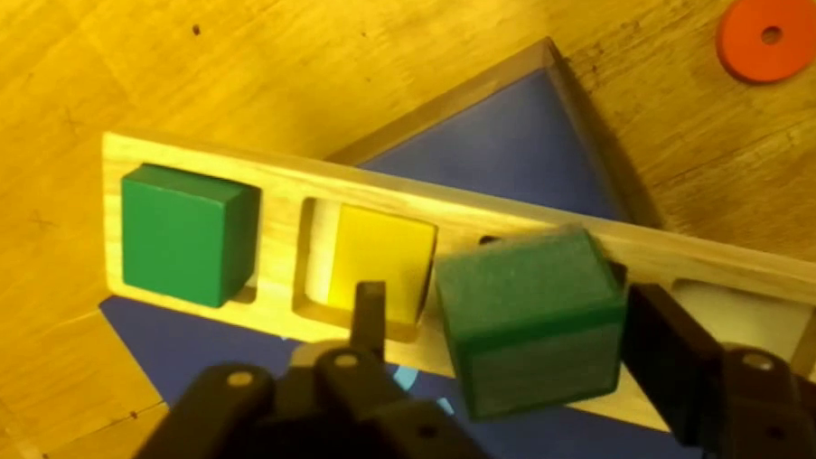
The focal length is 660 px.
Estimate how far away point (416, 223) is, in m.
0.181
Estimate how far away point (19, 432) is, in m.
0.441
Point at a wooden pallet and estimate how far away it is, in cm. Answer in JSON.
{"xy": [765, 259], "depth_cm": 16.9}
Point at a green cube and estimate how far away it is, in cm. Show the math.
Pixel: (530, 323)
Edge pixels: (446, 340), (626, 302)
Size in the image = sqrt((626 - 446)^2 + (340 - 302)^2) = 184 px
Actual size: about 4.1 cm
Depth = focal length * actual size / size in the image = 660 * 4.1 / 184 = 14.7 cm
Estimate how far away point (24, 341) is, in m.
0.411
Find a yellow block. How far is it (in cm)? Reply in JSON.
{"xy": [385, 259], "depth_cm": 18.8}
